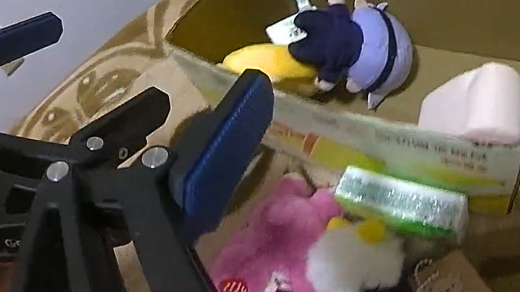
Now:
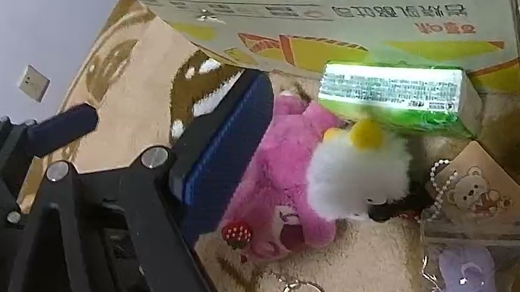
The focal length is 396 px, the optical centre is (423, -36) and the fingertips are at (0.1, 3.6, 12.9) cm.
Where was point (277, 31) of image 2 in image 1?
[310, 129]
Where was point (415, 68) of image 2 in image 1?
[425, 186]
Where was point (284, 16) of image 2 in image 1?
[324, 123]
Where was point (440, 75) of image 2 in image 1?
[446, 196]
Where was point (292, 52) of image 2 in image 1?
[314, 146]
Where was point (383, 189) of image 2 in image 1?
[378, 278]
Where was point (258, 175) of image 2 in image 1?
[261, 242]
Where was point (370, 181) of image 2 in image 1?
[368, 270]
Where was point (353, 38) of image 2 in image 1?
[379, 153]
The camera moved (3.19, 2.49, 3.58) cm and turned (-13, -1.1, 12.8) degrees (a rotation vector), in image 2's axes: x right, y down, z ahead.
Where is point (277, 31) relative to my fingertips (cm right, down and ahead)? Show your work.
Same point in image 1: (310, 129)
Lens distortion: large, but it has little effect on this depth
With the camera's turn undone = (310, 129) rotated by (13, 1.1, -12.8) degrees = (352, 49)
Parallax in x = 352 - 277 = 75 px
Pixels from centre = 352 - 423 = -71 px
Depth = (focal length × move right - pixels from centre × move ahead) / parallax = (396 × 3.19 - (-71) × 3.58) / 75 = (1263.24 - (-254.18)) / 75 = 1517.42 / 75 = 20.2 cm
Right of the camera ≈ -7.9 cm
Down from the camera ≈ 3.6 cm
From the fingertips = (right, down, depth) - fingertips = (-7.9, 3.6, 20.2) - (0.1, 3.6, 12.9) = (-8.0, 0.0, 7.3) cm
Would closing now pinch that exact spot? no
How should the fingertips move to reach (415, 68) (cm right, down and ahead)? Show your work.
Same point in image 1: (425, 186)
Lens distortion: too large to triangulate
Depth ≈ 19.7 cm
Right of the camera = (x - centre x) × depth / focal length = (415 - 423) × 19.7 / 396 = -0.4 cm
Down from the camera = (y - centre y) × depth / focal length = (68 - (-36)) × 19.7 / 396 = 5.2 cm
From the fingertips = (right, down, depth) - fingertips = (-0.4, 5.2, 19.7) - (0.1, 3.6, 12.9) = (-0.5, 1.6, 6.8) cm
Would closing now pinch that exact spot? no
